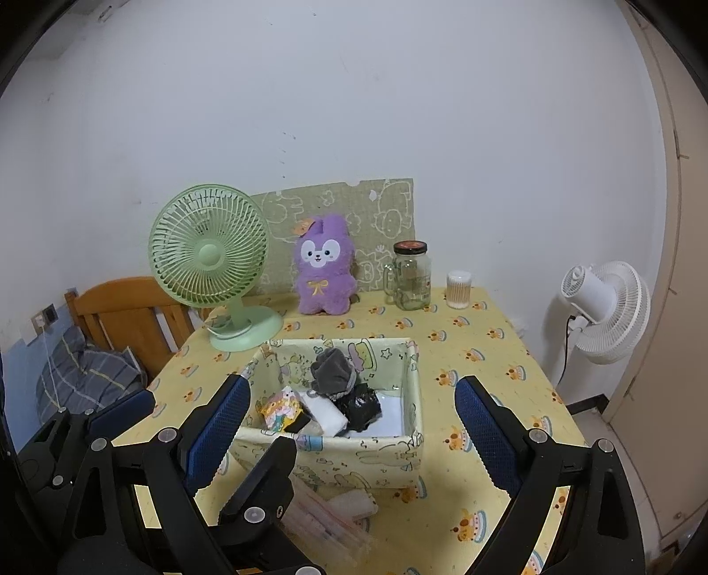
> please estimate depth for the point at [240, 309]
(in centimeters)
55.2 cm.
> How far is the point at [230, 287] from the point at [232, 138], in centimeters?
40.9 cm.
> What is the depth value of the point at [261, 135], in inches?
21.4 in.
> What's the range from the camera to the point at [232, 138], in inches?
21.4 in.
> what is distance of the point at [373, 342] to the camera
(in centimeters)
33.2 cm.
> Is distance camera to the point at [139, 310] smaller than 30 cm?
No.
